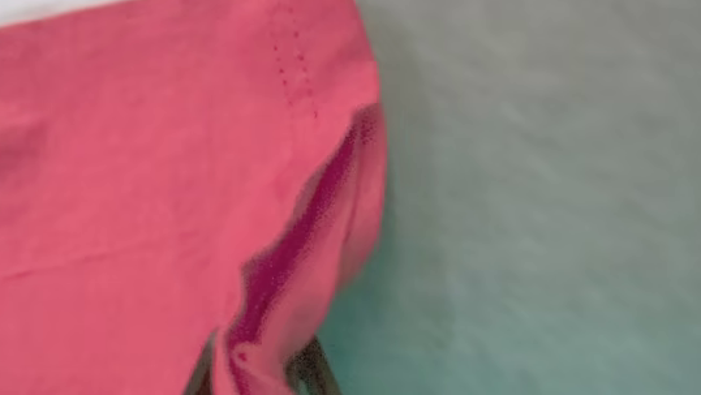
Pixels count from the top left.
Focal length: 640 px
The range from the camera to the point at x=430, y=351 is 108 millimetres.
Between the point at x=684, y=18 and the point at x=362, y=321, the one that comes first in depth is the point at x=362, y=321.
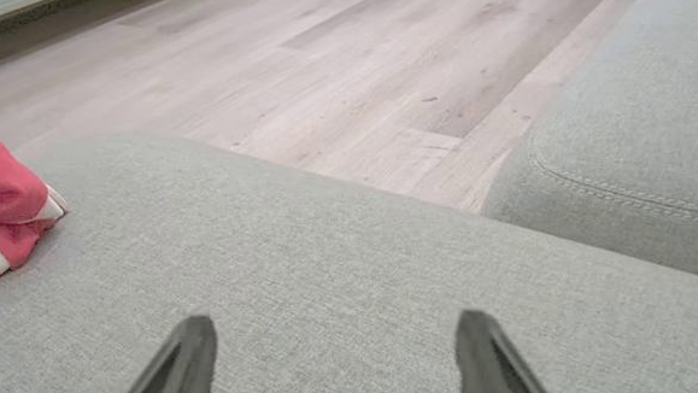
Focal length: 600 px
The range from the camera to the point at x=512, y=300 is 286 millimetres.
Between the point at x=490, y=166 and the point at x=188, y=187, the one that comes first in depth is the point at x=188, y=187.
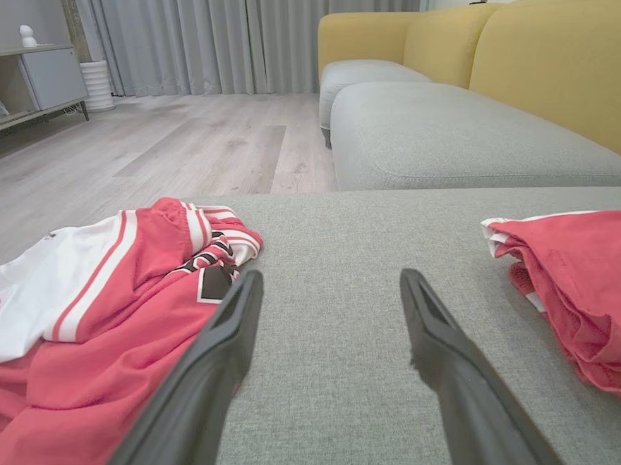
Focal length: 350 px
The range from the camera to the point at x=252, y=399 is 197 millimetres.
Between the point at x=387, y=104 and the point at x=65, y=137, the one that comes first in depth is the point at x=387, y=104.
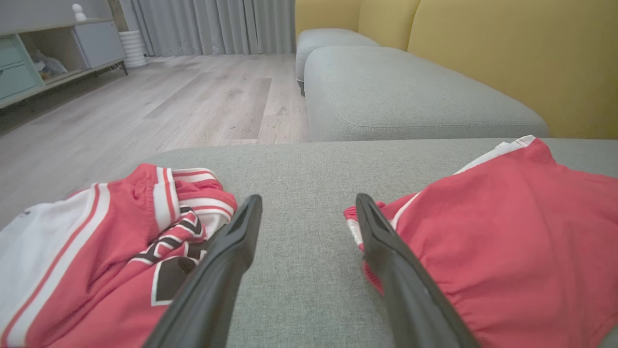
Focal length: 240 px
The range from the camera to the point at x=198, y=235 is 184 millimetres.
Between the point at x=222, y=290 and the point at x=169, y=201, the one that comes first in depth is the point at x=222, y=290.
